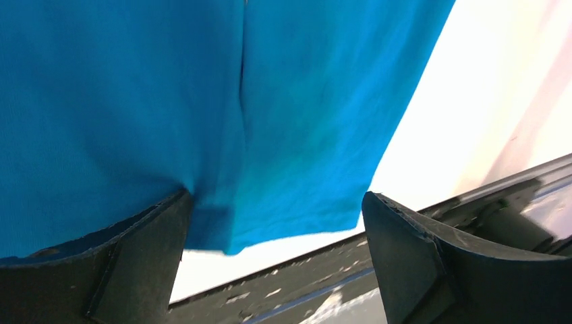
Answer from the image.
the spot at pixel (67, 197) observed depth	13 centimetres
the spot at pixel (336, 200) depth	21 centimetres
lens-to-spot at pixel (129, 21) distance	10 centimetres
distant one of the spot at pixel (32, 189), the spot at pixel (194, 208)	The spot at pixel (194, 208)
